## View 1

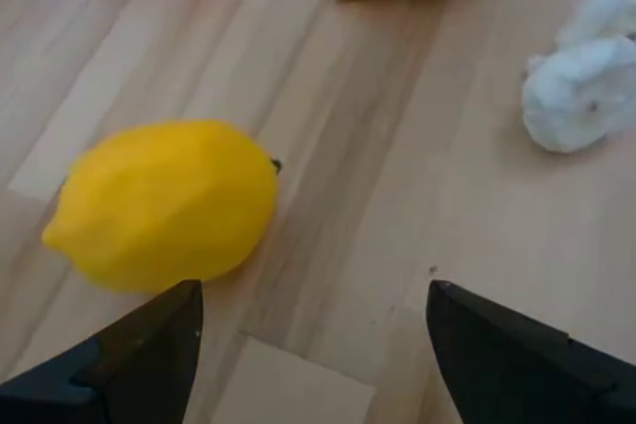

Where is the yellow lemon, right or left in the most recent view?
left
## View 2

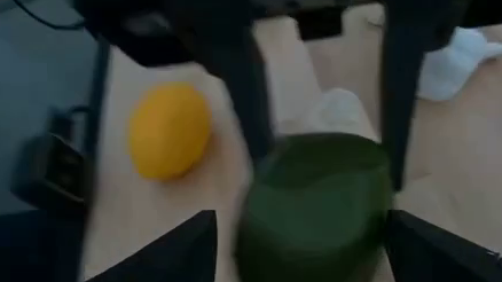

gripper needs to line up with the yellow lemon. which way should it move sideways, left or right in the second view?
left
